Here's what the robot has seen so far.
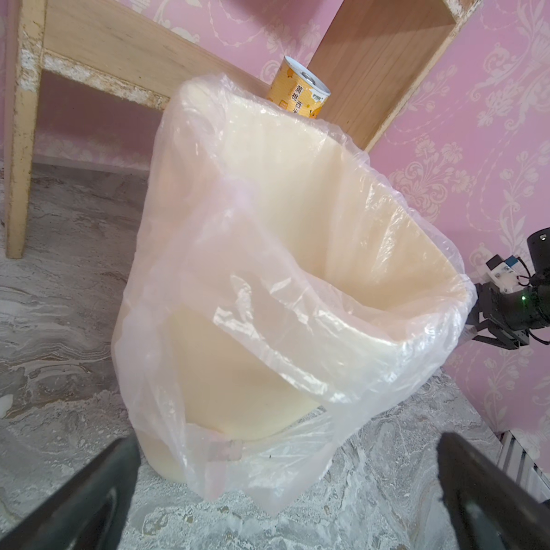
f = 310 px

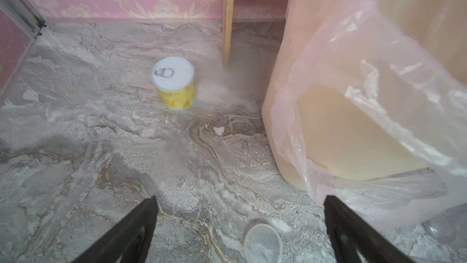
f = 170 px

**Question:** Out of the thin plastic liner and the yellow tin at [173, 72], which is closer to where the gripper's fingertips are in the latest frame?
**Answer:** the thin plastic liner

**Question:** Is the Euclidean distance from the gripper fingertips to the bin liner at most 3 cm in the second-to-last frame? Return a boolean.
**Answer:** false

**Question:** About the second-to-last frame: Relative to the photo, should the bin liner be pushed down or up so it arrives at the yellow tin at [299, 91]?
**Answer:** up

